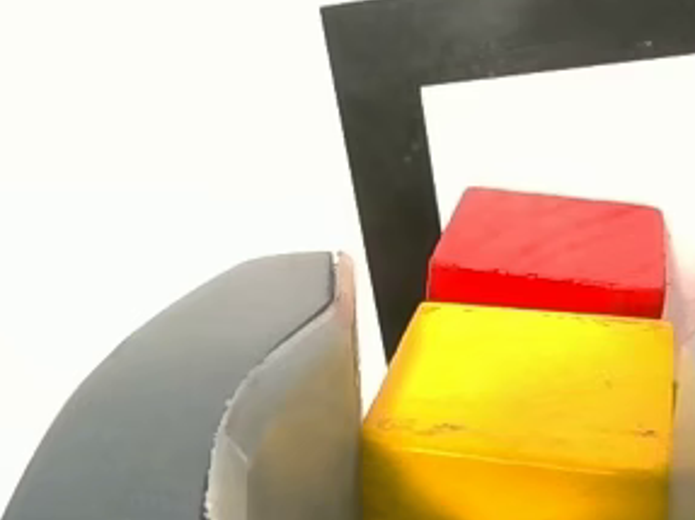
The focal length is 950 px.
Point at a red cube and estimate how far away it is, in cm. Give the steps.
Location: (550, 255)
Edge pixels: (437, 242), (666, 261)
Span in pixels = √((666 − 437)² + (261 − 242)²) = 230 px
Physical span ≈ 4.1 cm
Depth = focal length × physical span ÷ span in pixels = 950 × 4.1 ÷ 230 = 16.9 cm
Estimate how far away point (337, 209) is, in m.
0.209
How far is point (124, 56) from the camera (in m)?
0.205
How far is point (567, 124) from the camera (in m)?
0.187
